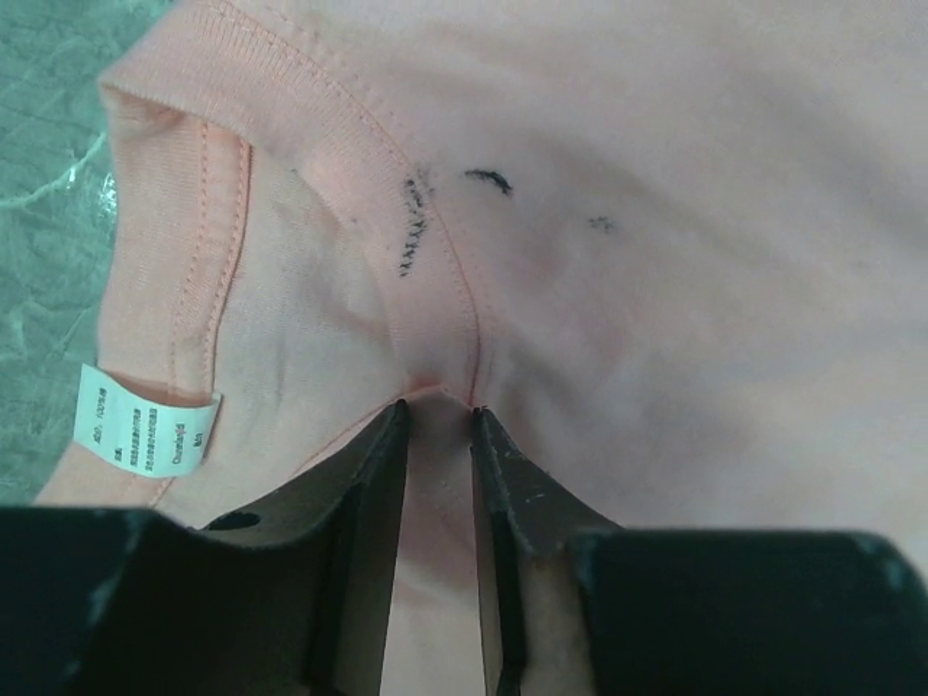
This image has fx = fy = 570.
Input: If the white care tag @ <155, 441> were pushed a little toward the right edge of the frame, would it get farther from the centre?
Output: no
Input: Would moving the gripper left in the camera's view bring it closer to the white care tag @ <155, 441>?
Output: yes
